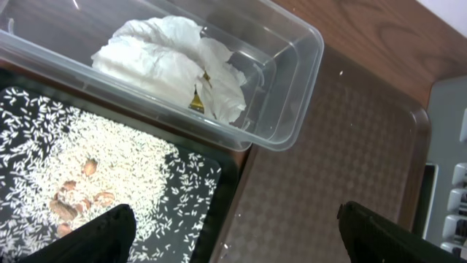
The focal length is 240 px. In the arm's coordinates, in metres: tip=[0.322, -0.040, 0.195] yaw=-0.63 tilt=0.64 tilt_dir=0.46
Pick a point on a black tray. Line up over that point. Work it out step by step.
Black tray: pixel (221, 182)
Going straight down, the gripper lands at: (179, 176)
Error right in the picture ≈ 0.053 m
Error up in the picture ≈ -0.008 m
Picture right, in the arm's axes = (cos(yaw), sin(yaw)) = (cos(-0.63), sin(-0.63)) = (0.808, -0.589)
Picture up, in the arm's axes = (-sin(yaw), cos(yaw)) = (0.589, 0.808)
Move = error right * picture right + error up * picture up = 0.053 * (0.808, -0.589) + (-0.008) * (0.589, 0.808) = (0.038, -0.038) m
New position = tip + move = (0.322, -0.040) + (0.038, -0.038) = (0.360, -0.078) m
Length of the move = sqrt(0.038^2 + (-0.038)^2) = 0.054 m
Lined up already (within 0.02 m)? 0.054 >= 0.02, so no
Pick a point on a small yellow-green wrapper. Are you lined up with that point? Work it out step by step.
Small yellow-green wrapper: pixel (198, 101)
Going straight down, the gripper lands at: (179, 176)
Error right in the picture ≈ 0.012 m
Error up in the picture ≈ 0.080 m
Picture right, in the arm's axes = (cos(yaw), sin(yaw)) = (cos(-0.63), sin(-0.63)) = (0.808, -0.589)
Picture up, in the arm's axes = (-sin(yaw), cos(yaw)) = (0.589, 0.808)
Move = error right * picture right + error up * picture up = 0.012 * (0.808, -0.589) + 0.080 * (0.589, 0.808) = (0.057, 0.058) m
New position = tip + move = (0.322, -0.040) + (0.057, 0.058) = (0.379, 0.018) m
Length of the move = sqrt(0.057^2 + 0.058^2) = 0.081 m
Lined up (within 0.02 m)? 0.081 >= 0.02, so no
